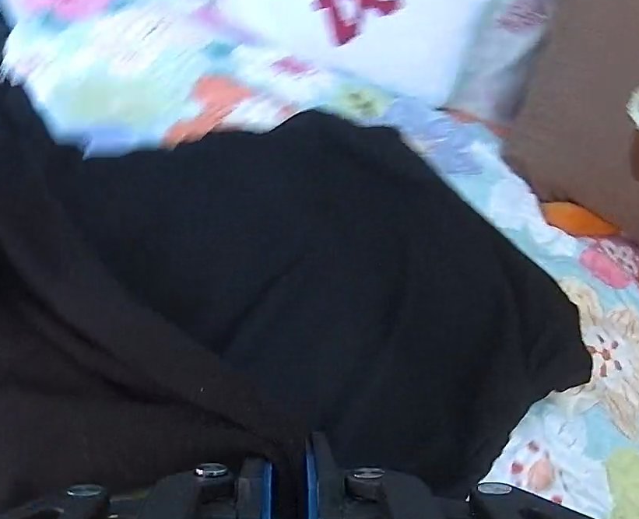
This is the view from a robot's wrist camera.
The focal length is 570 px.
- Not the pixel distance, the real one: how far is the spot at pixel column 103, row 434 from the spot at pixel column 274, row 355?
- Somewhere around 0.138 metres.
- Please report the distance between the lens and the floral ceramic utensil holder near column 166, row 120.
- I don't see the floral ceramic utensil holder anywhere in the frame.
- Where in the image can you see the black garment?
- column 215, row 261
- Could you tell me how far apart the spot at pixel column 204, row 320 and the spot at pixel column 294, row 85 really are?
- 0.383 metres
